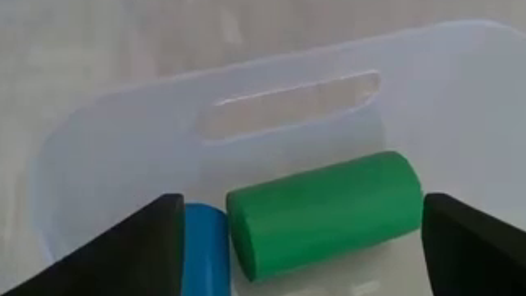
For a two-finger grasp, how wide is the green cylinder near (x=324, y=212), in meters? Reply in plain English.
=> Somewhere near 0.028 m.
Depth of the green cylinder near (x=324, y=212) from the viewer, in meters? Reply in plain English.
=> Approximately 0.167 m.
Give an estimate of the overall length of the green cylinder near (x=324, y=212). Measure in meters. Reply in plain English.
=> I make the green cylinder near (x=324, y=212) about 0.064 m.
